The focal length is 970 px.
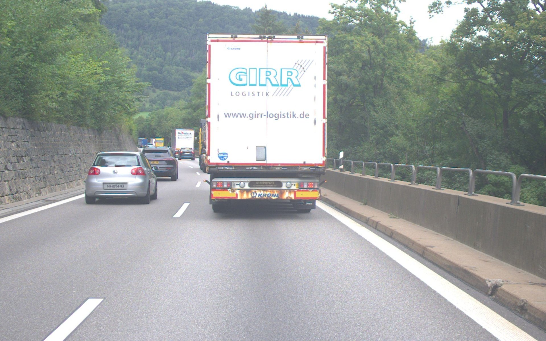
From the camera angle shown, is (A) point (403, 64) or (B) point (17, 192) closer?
(B) point (17, 192)

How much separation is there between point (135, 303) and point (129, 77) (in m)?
44.8

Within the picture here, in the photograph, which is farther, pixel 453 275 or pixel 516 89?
pixel 516 89

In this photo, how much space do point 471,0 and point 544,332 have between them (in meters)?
28.3

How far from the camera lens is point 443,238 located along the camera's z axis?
15.4 meters

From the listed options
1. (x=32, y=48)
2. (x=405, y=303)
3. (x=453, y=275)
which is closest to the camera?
(x=405, y=303)

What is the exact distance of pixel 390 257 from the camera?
13684 millimetres

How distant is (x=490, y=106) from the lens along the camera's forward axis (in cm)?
3761

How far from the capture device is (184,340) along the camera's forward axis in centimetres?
783

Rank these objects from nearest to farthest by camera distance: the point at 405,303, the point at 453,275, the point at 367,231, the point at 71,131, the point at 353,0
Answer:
1. the point at 405,303
2. the point at 453,275
3. the point at 367,231
4. the point at 71,131
5. the point at 353,0

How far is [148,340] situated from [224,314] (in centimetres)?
132

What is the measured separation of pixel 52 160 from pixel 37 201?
197 inches

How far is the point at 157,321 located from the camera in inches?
342

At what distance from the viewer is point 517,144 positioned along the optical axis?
116 feet

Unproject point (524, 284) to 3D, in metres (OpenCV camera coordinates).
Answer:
(2.63, 1.21, 10.13)

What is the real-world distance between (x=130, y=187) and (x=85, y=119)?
14638mm

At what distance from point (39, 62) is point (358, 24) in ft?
91.4

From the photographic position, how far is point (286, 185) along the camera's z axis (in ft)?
66.8

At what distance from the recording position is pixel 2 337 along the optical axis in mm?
7868

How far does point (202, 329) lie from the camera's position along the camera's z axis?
8.27 meters

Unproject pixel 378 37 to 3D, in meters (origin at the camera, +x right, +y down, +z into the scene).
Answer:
(5.72, -6.85, 51.80)

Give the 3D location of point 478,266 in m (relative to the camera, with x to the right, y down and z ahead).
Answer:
(2.50, 1.19, 11.75)
